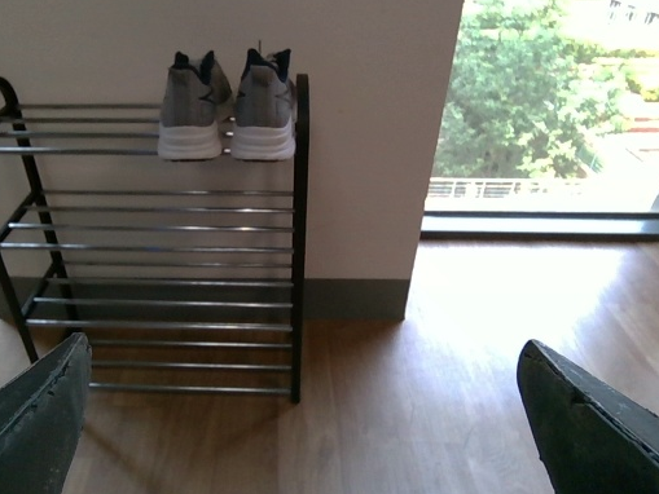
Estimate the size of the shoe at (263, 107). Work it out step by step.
True span ≈ 12.6 cm
Edges: (262, 160), (264, 59)
Span in pixels = sqrt((264 - 262)^2 + (160 - 59)^2) = 101 px
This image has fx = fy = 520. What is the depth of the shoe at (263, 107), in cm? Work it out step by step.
Depth = focal length * true span / span in pixels = 520 * 12.6 / 101 = 64.9 cm
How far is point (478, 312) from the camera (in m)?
1.157
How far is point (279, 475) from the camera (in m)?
0.832
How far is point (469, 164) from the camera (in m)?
1.433
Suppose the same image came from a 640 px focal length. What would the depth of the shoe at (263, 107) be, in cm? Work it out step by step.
Depth = focal length * true span / span in pixels = 640 * 12.6 / 101 = 79.8 cm
